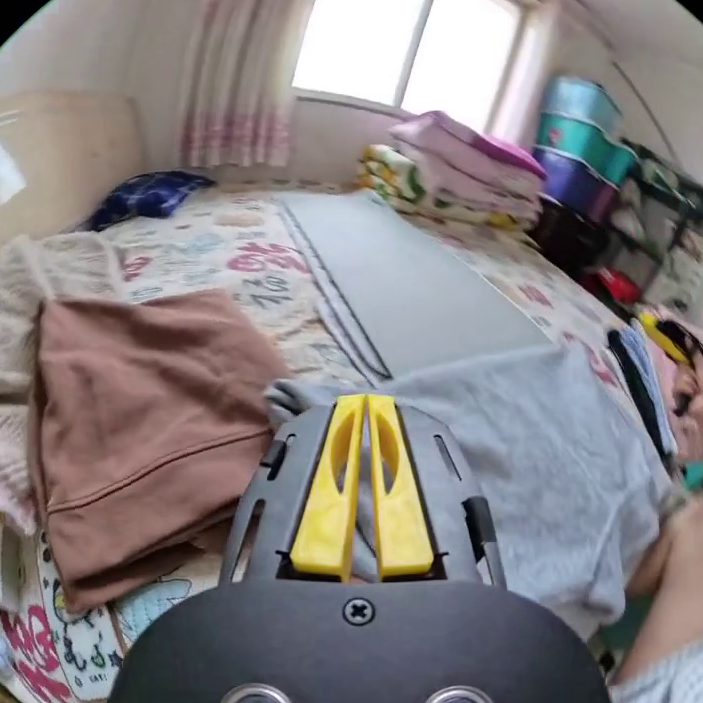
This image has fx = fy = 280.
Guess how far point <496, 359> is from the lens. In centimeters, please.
about 52.5cm
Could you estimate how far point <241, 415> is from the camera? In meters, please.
about 0.326m
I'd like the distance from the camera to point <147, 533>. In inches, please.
about 7.4in
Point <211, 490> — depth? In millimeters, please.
about 243mm
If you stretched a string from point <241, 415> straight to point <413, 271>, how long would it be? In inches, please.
about 25.1in
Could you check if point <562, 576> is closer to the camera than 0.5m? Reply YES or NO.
YES
